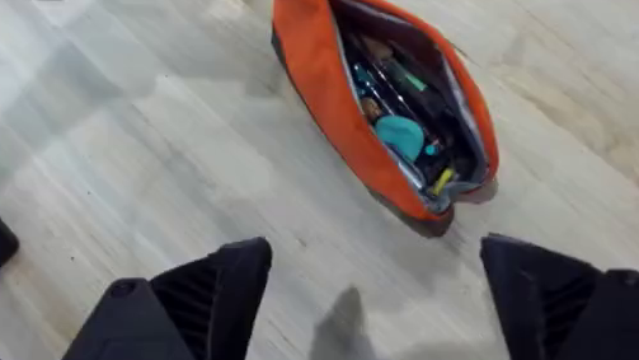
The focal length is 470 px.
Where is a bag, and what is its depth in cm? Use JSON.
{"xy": [376, 70], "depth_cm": 36.4}
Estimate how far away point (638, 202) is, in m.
0.358
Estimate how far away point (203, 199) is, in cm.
39.2
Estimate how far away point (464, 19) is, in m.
0.404
